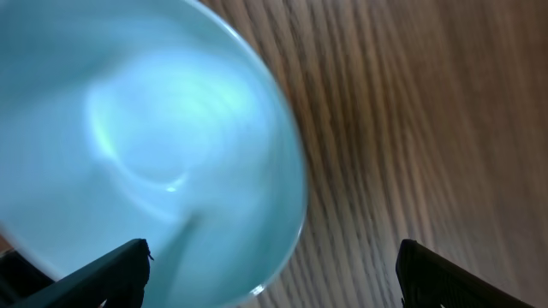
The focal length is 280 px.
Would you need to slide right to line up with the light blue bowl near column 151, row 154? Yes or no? no
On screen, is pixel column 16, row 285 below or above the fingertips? below
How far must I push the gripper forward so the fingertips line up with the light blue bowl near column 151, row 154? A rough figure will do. 54 millimeters
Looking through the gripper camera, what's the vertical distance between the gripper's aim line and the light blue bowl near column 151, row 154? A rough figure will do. 11 millimeters up
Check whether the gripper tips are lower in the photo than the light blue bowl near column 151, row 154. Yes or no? yes
